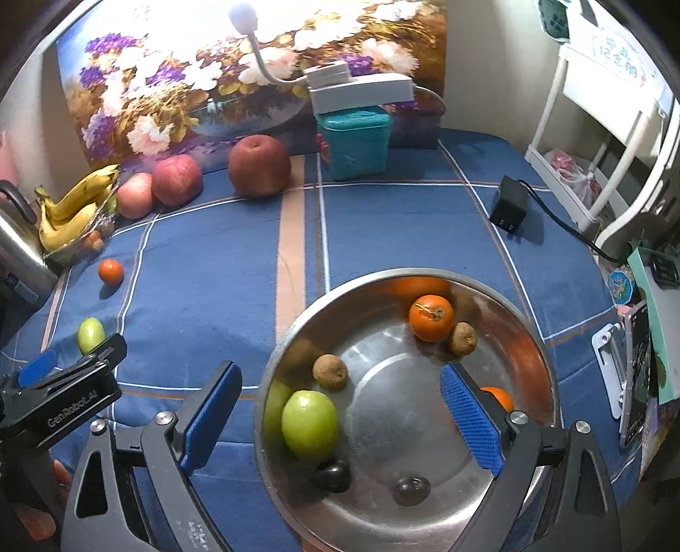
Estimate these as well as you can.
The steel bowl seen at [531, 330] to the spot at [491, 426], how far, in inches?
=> 6.0 inches
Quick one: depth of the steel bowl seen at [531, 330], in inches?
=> 6.7 inches
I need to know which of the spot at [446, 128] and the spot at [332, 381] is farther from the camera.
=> the spot at [446, 128]
